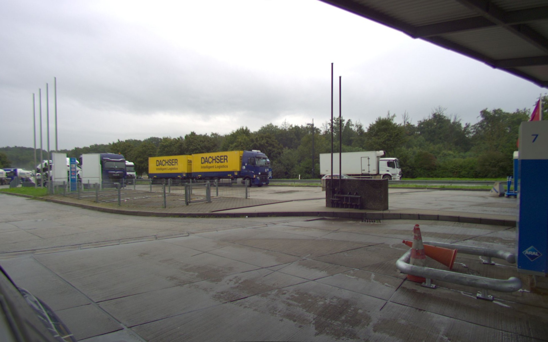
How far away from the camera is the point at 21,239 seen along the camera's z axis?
6692 mm

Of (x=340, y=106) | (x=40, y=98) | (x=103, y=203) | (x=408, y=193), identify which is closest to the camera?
(x=340, y=106)

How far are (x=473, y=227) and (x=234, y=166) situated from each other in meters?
26.4

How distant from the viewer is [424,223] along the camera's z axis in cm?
805

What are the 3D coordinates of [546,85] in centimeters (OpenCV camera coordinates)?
(1490, -444, 1534)

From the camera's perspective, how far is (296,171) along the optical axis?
2029 inches

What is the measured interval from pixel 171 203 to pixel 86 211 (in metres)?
3.50

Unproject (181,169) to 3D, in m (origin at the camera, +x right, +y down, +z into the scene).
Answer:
(-11.46, -0.07, 36.85)

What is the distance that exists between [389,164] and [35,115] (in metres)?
39.8

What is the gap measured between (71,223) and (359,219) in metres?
9.15

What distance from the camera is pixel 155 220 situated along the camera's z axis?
31.2 feet

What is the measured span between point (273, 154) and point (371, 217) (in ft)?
146

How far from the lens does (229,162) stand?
32.4 m

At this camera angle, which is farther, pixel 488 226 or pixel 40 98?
pixel 40 98

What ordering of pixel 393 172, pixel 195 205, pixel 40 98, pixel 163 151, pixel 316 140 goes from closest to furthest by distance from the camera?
1. pixel 195 205
2. pixel 40 98
3. pixel 393 172
4. pixel 316 140
5. pixel 163 151

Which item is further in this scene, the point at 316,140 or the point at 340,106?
the point at 316,140

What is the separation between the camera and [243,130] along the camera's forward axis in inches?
2226

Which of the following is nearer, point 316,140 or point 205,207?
point 205,207

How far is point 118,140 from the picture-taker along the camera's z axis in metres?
76.8

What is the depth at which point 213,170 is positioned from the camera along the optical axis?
111 ft

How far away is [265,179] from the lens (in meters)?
31.5

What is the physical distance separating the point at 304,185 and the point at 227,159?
9.16 meters

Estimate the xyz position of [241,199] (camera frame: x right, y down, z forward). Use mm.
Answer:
(-1418, 1430, 14456)
